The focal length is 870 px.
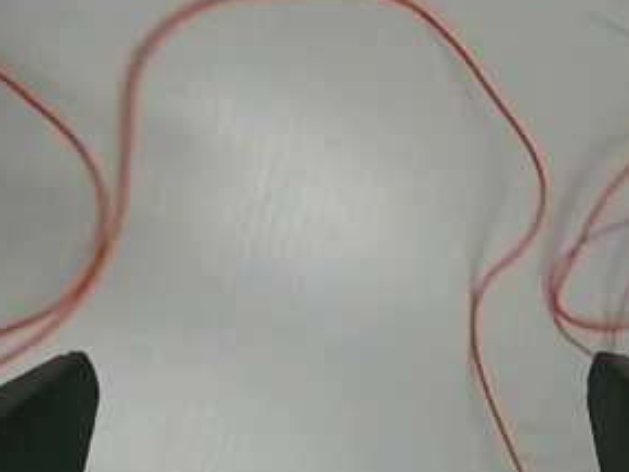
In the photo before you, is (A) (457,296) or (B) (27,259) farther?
(A) (457,296)

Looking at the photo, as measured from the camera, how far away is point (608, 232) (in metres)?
0.34

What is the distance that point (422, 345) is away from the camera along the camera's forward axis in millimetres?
319

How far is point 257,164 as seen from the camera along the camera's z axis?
286mm

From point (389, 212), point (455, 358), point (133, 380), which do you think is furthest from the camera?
point (455, 358)

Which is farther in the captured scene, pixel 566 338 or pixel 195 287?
pixel 566 338

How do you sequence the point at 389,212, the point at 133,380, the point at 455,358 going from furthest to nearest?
the point at 455,358
the point at 389,212
the point at 133,380

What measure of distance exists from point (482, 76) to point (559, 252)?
76 mm

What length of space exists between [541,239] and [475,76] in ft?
0.23

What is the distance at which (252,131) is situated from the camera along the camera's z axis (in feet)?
0.93

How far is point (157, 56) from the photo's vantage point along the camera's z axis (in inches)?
10.58

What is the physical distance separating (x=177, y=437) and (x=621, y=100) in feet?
0.68

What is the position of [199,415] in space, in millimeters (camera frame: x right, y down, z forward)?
(-42, 62, 294)

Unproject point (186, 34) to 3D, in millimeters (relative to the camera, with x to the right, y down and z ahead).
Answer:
(-42, -62, 271)

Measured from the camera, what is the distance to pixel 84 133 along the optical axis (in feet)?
0.87

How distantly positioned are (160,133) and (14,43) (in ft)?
0.16

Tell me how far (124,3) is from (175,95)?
0.03 meters

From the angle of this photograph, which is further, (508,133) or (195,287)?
(508,133)

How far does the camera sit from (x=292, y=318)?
29.9cm

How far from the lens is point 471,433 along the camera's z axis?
1.095ft

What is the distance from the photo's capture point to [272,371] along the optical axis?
30.1 cm

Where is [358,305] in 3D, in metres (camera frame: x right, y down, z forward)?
(0.013, 0.025, 0.307)

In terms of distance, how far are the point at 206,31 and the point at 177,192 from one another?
0.05m
